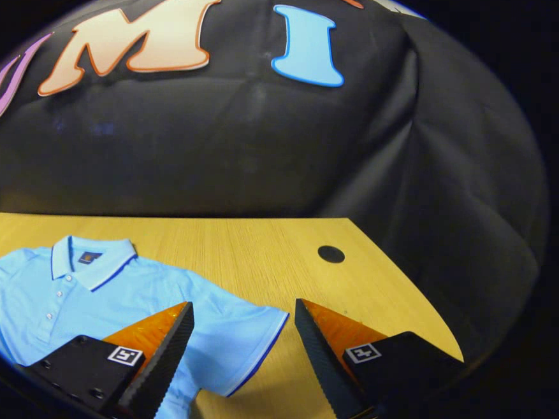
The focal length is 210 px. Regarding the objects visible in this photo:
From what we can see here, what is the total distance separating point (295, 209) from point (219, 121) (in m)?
0.289

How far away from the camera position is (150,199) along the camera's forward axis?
1.123 ft

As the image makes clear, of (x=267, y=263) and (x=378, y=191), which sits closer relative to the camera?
(x=267, y=263)

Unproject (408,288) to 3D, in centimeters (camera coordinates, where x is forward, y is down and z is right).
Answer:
(29.6, 16.0, 24.8)

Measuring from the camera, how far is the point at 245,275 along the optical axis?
27.8 cm

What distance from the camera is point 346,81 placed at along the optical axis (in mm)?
366

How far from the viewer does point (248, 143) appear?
14.36 inches

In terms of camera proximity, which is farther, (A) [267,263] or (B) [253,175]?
(B) [253,175]

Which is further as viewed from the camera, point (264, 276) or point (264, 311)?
point (264, 276)

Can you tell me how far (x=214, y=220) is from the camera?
1.320ft

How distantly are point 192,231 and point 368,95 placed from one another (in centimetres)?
54.9

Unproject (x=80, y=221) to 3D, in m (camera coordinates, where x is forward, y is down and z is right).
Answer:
(0.275, 0.027, -0.417)

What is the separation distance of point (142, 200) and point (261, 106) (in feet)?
1.022

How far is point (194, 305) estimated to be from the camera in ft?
0.686

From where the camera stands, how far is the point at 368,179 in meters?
0.555

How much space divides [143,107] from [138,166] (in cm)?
12.6

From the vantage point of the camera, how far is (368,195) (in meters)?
0.586

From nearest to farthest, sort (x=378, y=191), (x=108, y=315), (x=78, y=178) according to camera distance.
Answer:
(x=108, y=315) < (x=78, y=178) < (x=378, y=191)

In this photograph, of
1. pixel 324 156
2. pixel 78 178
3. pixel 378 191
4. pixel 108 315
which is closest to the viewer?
pixel 108 315

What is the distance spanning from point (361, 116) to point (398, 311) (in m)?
0.472

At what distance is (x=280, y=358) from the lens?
6.38 inches

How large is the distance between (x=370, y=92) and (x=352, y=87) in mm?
68

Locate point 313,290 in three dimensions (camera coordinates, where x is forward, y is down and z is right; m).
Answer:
(0.273, 0.132, 0.054)
